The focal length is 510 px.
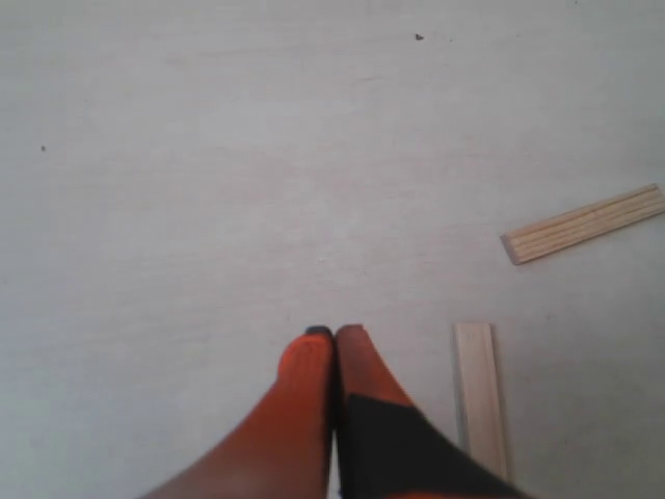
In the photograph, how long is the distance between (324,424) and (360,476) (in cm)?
1.6

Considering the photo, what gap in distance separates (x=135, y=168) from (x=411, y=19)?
19.6 centimetres

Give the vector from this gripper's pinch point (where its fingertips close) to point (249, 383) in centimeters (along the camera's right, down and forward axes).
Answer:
(-3.9, 4.0, 11.5)

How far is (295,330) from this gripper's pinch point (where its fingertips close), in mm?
131

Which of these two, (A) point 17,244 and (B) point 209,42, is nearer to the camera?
(A) point 17,244

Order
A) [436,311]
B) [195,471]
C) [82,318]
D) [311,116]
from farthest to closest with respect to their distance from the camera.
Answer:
[311,116]
[436,311]
[82,318]
[195,471]

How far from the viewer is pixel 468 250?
0.281 m

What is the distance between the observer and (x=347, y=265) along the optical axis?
0.264m

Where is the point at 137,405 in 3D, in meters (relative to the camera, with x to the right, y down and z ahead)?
(-0.083, 0.077, 0.222)

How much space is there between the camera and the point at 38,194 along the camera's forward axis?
24.4 cm

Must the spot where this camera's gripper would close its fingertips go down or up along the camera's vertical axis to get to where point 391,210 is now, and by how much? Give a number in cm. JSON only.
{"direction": "up", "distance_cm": 4.1}

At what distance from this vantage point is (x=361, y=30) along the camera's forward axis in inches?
12.52

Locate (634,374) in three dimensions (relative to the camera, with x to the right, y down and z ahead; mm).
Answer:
(162, 79, 275)

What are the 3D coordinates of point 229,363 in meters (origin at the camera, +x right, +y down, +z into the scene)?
(-0.047, 0.063, 0.236)

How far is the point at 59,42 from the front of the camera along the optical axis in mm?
273

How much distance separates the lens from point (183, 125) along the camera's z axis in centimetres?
27.2

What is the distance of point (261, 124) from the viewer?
0.282 meters

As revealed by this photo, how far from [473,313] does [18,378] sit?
0.700 ft

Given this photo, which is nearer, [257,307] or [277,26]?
[257,307]

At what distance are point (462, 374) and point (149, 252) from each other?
0.165m

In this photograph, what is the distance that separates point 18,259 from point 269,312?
0.378 feet

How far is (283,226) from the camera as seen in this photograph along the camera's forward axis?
0.866ft

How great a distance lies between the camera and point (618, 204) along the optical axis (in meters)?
0.309

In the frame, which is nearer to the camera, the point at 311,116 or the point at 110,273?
the point at 110,273

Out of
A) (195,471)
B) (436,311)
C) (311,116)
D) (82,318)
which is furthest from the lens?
(311,116)

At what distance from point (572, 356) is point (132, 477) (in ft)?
0.722

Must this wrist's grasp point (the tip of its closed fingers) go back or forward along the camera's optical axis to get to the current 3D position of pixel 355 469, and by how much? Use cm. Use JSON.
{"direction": "back", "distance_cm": 5.3}
